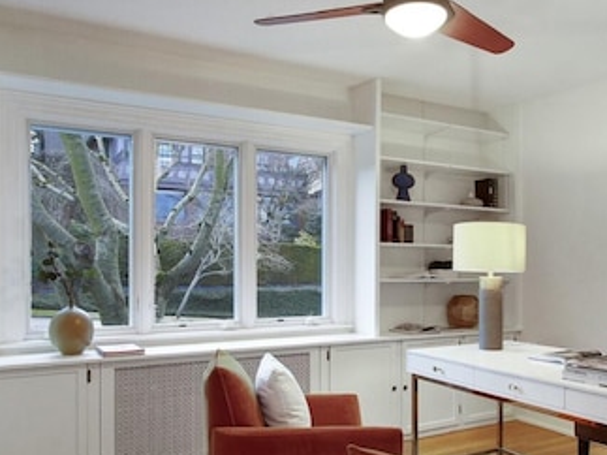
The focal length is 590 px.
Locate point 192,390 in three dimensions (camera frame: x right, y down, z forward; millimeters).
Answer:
(-633, 948, 3469)

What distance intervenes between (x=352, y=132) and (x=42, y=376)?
2.61 m

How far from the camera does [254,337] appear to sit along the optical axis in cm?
411

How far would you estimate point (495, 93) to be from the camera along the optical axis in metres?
4.49

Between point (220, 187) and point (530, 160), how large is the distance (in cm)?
241

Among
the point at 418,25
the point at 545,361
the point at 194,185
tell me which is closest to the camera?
the point at 418,25

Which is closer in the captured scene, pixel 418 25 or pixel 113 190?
pixel 418 25

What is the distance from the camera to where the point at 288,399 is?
2422 mm

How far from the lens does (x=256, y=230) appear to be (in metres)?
4.24

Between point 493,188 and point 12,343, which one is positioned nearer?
point 12,343

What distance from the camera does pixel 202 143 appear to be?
4.18m

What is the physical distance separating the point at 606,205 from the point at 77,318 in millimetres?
3461

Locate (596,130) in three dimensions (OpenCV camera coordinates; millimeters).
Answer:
(2086, -685, 4092)

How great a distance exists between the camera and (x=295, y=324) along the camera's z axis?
4315 millimetres

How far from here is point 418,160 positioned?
180 inches

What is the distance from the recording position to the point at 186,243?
4074 mm

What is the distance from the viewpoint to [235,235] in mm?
4212

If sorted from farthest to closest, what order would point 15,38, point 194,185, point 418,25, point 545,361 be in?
point 194,185, point 15,38, point 545,361, point 418,25

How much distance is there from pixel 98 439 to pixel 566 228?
3.42 m

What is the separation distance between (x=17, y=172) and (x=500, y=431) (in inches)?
128

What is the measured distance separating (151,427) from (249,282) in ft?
3.93

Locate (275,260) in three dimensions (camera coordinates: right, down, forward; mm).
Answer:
(-191, 244, 4320)

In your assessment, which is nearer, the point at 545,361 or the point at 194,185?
the point at 545,361
